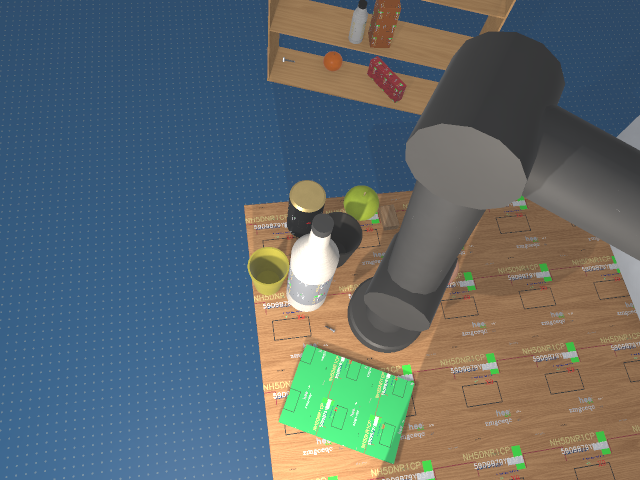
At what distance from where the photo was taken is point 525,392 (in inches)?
38.40

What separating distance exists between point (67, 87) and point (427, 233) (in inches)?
74.86

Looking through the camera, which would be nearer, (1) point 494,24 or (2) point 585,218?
(2) point 585,218

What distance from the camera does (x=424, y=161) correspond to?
0.48 m

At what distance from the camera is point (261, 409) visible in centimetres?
164.5

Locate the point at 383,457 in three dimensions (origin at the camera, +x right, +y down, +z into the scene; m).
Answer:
(0.106, 0.364, 0.895)

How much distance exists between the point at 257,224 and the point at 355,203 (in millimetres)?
198

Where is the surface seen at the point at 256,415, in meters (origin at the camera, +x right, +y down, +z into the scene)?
(-0.194, 0.537, 1.636)

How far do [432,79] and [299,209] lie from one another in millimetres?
1537

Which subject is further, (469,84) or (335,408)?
(335,408)

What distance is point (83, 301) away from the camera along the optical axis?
5.660 feet

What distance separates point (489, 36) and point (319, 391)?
0.65m

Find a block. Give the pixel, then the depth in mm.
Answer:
(388, 217), 1073 mm

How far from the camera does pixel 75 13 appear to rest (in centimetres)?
220.8

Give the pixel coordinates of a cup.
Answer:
[268, 269]

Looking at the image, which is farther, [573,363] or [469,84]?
[573,363]

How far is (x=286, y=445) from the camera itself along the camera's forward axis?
2.945ft

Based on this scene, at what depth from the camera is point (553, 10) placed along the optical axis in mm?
2504

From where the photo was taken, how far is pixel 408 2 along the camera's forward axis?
95.63 inches
